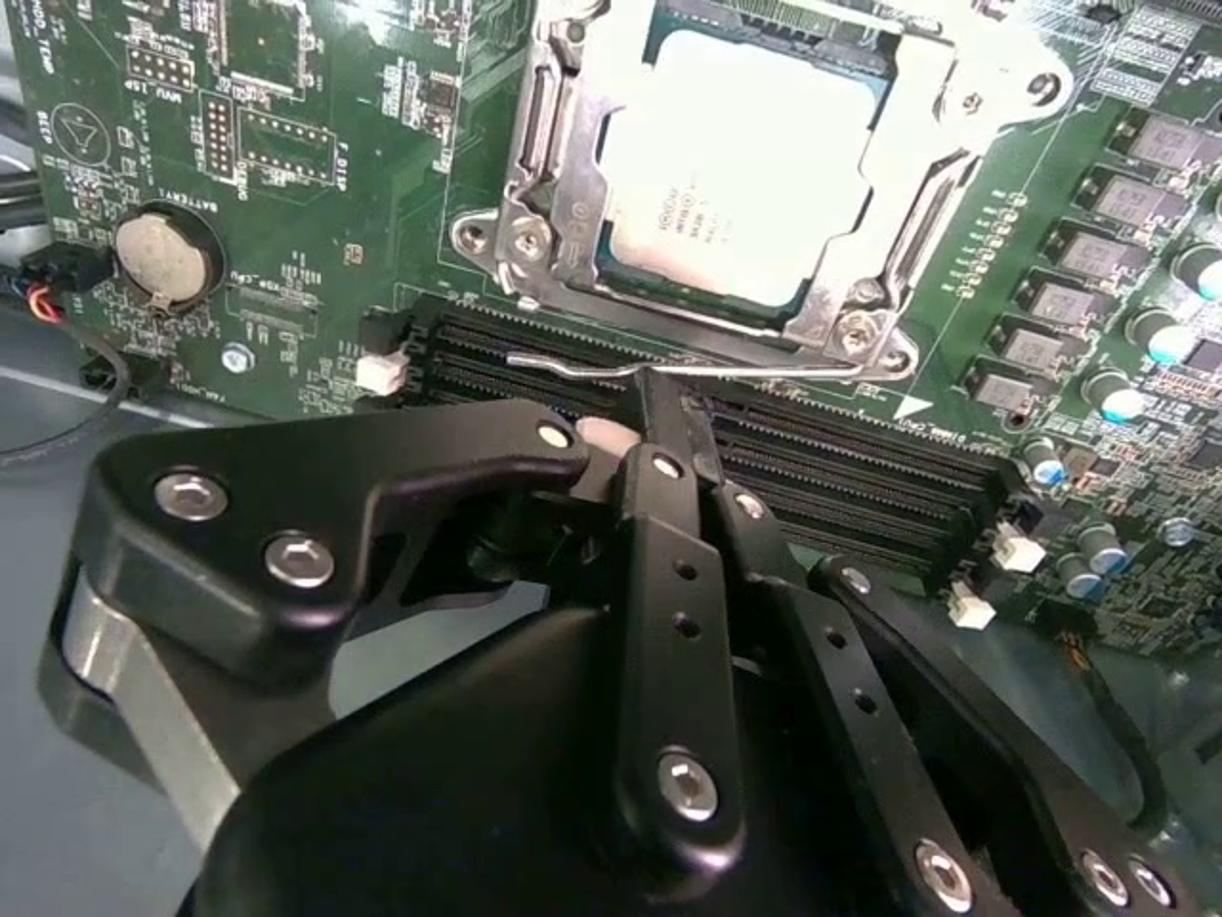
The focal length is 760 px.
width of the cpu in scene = 0.049 m
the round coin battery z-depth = 0.165 m
